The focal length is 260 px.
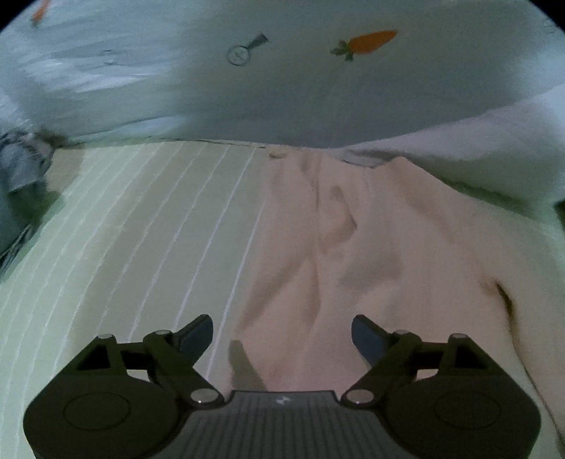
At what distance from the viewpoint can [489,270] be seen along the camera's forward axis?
233 millimetres

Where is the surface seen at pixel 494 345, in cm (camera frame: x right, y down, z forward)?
(20.9, 8.7, 18.6)

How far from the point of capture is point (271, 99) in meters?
0.287

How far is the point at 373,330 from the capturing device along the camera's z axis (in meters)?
0.112

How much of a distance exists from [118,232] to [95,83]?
0.799 ft

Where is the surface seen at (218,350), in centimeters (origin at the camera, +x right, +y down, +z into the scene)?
(-4.8, 7.3, 19.4)

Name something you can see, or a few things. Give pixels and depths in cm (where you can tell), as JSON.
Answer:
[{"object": "blue denim garment", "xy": [18, 177]}, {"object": "green checked bedsheet", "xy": [141, 229], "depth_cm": 26.4}]

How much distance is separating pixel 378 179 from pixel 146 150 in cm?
34.0

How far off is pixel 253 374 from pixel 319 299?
8.0 cm

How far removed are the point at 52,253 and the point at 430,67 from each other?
1.663 feet

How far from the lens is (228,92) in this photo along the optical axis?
28.3cm

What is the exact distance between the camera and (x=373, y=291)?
217 millimetres

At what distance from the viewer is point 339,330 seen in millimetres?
199

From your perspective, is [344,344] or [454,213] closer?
[344,344]

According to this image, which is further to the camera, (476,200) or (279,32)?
(476,200)

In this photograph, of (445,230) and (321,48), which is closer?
(321,48)

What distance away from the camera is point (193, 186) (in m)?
0.300

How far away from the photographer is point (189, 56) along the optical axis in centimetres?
23.4
